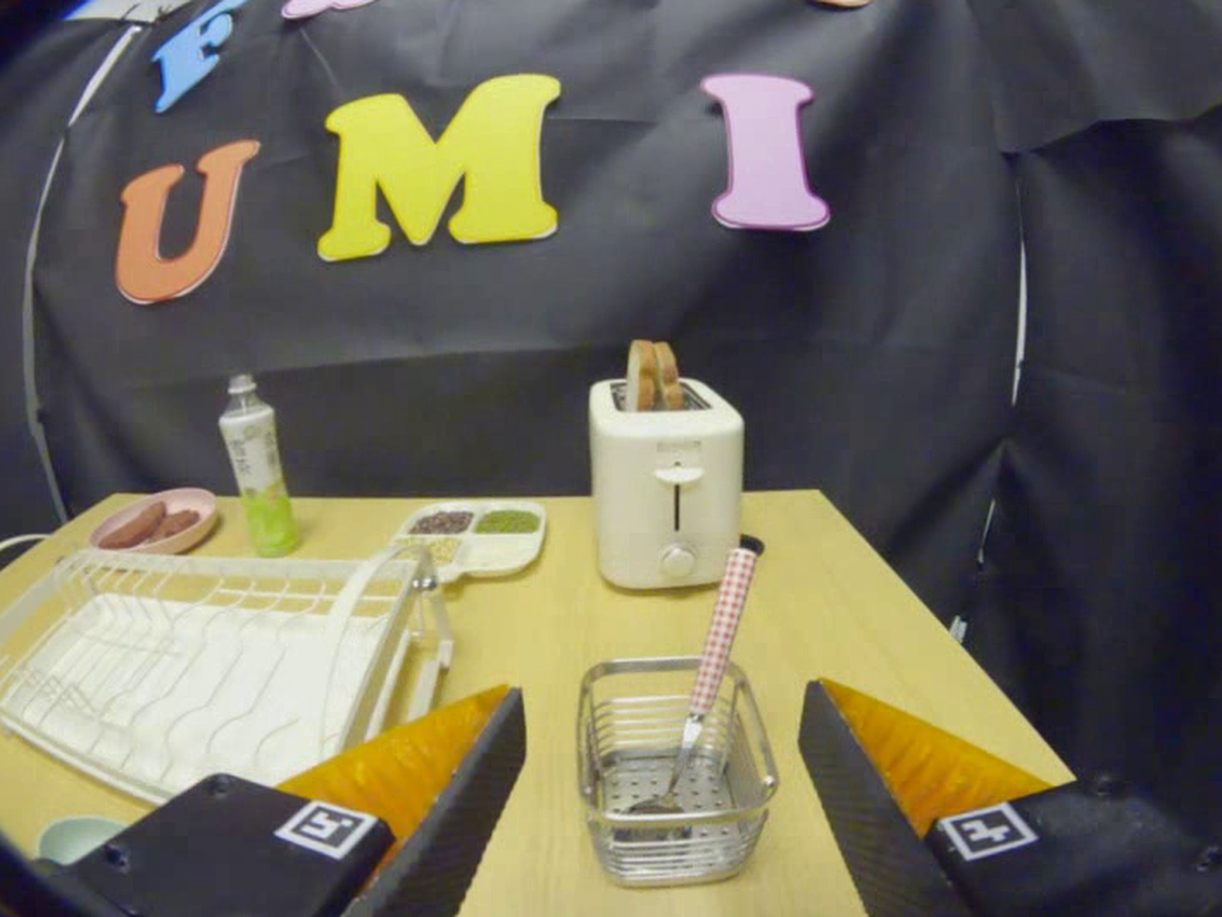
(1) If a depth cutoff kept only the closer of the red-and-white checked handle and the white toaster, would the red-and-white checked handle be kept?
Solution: yes
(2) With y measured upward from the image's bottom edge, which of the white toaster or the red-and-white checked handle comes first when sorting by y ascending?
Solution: the red-and-white checked handle
